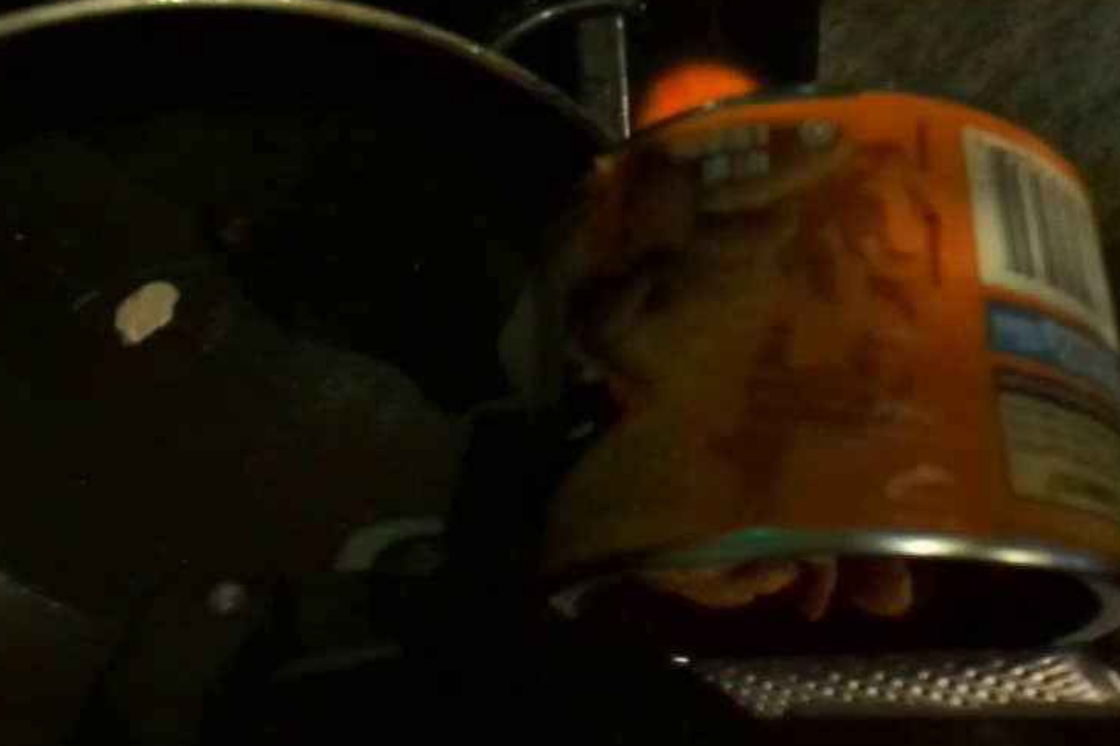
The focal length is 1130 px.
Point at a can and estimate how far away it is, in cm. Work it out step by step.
Pixel: (839, 313)
Edges: (568, 349), (1118, 361)
Size in pixels = √((1118 − 568)² + (361 − 349)²) = 550 px
Physical size ≈ 6.6 cm
Distance from the camera = focal length × physical size / size in pixels = 1130 × 6.6 / 550 = 13.6 cm
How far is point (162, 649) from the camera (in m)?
0.101
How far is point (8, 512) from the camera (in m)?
0.249
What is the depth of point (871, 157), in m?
0.133
